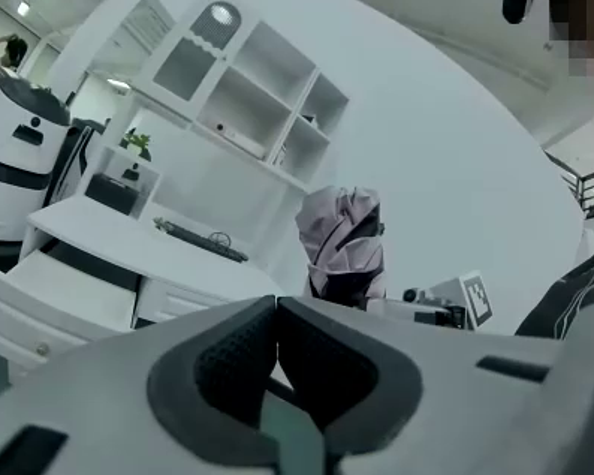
Query: i need the depth for the surface at x=246, y=212
(Unit: m) A rough figure will do.
Result: Maybe 1.5m.
Query: Could you work out the distance between the surface at x=246, y=212 and the spot at x=341, y=238? (Unit: m) A rough figure will do.
Result: 1.4m
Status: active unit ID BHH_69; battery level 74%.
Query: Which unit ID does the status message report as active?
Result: Unit ID BHH_69.
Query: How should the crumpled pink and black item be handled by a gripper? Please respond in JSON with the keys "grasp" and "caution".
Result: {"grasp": "Close the jaws gently around a raised fold.", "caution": "Lift slowly, as the item appears soft and may shift or snag on nearby objects."}
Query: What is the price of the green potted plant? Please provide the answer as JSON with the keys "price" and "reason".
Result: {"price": null, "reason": "The price of the plant cannot be determined from the photo."}
Query: Judging by depth only, is the surface at x=440, y=125 nearer to the viewer than the surface at x=340, y=198?
Result: nope
Query: The spot at x=341, y=238 — depth? (Unit: m) A rough figure will do.
Result: I'd estimate 0.2m.
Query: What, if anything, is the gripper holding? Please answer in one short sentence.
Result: The gripper does not appear to be holding anything.
